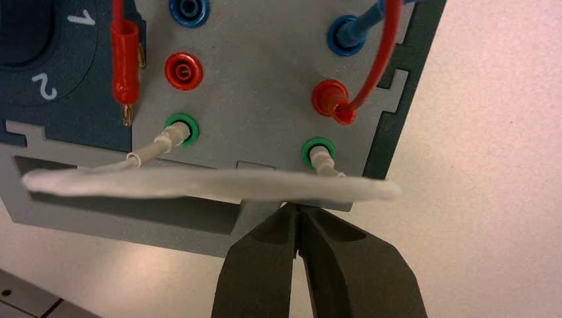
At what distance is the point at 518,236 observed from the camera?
0.222 m

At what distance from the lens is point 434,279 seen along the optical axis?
23.9 cm

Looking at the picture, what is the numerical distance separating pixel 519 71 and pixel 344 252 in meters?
0.193

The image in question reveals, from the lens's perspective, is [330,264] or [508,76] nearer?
[330,264]

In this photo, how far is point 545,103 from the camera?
0.618 ft

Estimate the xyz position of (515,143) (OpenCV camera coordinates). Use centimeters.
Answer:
(17.0, -1.2, 19.8)

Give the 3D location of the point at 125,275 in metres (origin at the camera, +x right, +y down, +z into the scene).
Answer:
(-0.138, 0.105, 0.255)

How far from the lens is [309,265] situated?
0.112 metres

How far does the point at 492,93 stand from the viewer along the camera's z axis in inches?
7.39

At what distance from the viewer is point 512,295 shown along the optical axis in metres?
0.241

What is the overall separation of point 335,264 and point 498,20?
194 millimetres

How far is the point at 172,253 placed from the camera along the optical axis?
0.797ft

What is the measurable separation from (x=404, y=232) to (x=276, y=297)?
0.189m

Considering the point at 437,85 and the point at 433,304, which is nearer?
the point at 437,85

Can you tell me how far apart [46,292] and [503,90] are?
41.8cm

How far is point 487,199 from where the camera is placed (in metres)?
0.213

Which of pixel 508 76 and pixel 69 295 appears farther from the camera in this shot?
pixel 69 295

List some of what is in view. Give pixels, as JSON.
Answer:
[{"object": "white wire", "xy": [212, 183]}]
